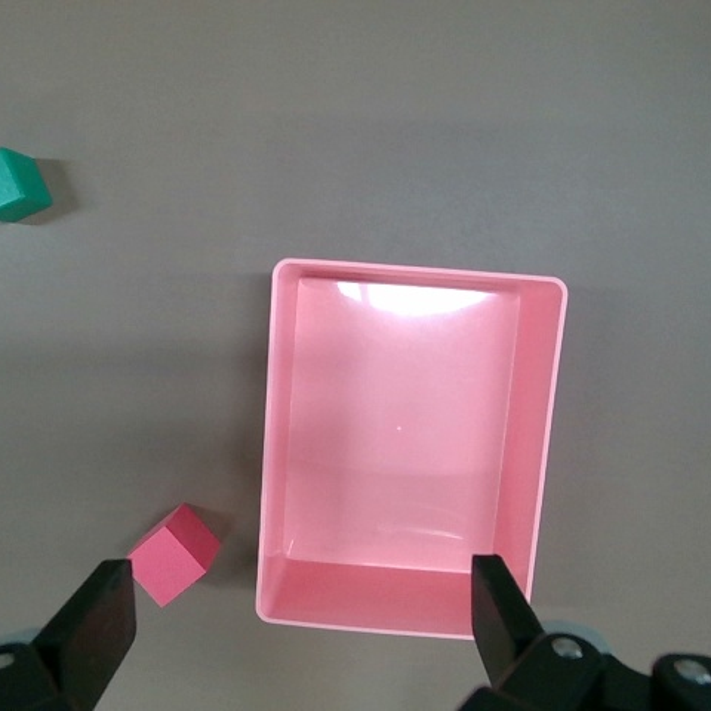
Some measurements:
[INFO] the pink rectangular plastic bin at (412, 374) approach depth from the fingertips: 40.8 cm
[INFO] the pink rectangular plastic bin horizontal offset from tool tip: right by 8.5 cm
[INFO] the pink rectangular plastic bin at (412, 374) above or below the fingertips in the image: above
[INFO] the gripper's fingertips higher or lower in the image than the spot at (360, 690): higher
